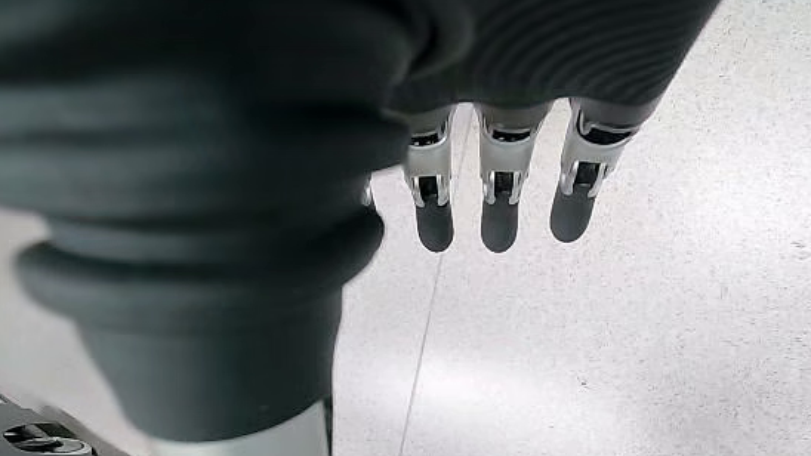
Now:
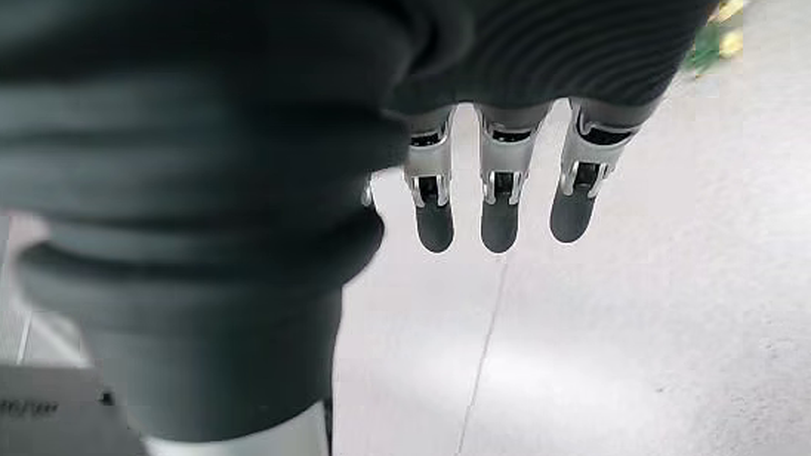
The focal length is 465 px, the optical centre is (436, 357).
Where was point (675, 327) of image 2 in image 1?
[595, 324]
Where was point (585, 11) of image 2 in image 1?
on the gripper
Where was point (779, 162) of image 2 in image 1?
[675, 166]
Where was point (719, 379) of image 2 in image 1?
[637, 371]
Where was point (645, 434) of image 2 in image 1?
[574, 429]
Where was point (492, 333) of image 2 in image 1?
[425, 341]
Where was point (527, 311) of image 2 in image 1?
[458, 317]
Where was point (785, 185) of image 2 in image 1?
[682, 188]
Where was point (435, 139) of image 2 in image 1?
on the gripper
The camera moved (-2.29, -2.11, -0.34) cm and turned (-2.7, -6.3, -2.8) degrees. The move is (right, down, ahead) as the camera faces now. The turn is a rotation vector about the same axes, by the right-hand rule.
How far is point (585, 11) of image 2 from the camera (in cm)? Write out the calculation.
In image 1: it moves with the camera, so can't triangulate
Estimated depth ≈ 7.1 cm
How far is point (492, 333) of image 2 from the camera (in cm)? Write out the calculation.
In image 1: (425, 341)
Lens distortion: small
With the camera's turn undone = (425, 341) rotated by (2.7, 6.3, 2.8) degrees = (478, 320)
Disparity in x = 478 - 492 = -14 px
Pixels from centre = 478 - 436 = 42 px
Depth = (focal length * move right - pixels from centre * move ahead) / disparity = (465 * (-2.29) - 42 * (-0.34)) / (-14) = (-1064.85 - (-14.28)) / (-14) = -1050.57 / (-14) = 75.0 cm
